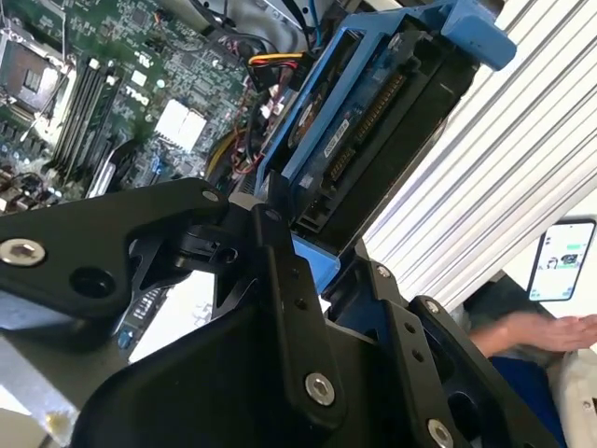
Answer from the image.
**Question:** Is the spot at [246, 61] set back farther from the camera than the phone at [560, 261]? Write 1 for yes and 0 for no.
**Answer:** 0

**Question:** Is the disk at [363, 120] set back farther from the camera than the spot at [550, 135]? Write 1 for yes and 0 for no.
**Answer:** 0

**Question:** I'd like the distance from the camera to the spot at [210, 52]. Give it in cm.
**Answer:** Approx. 37.2 centimetres

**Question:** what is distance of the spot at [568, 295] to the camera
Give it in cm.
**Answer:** Approx. 65.0 centimetres

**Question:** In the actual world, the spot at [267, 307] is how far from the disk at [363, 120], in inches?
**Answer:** Approx. 2.7 inches

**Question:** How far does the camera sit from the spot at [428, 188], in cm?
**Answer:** Approx. 45.1 centimetres

